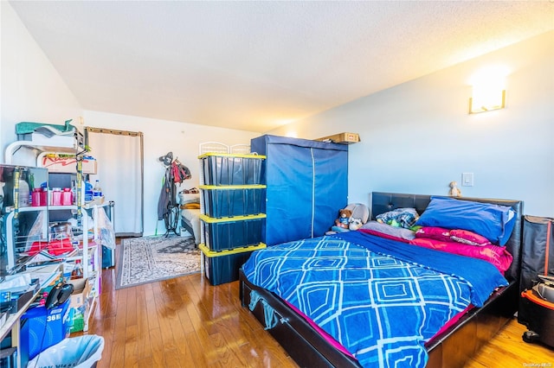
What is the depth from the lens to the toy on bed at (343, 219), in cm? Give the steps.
Edges: (346, 208), (341, 227)
Actual span across the view ≈ 30.3 cm
Apparent span = sqrt((346 - 341)^2 + (227 - 208)^2) = 20 px
Focal length ≈ 230 px
Depth = focal length * actual span / apparent span = 230 * 30.3 / 20 = 348.4 cm
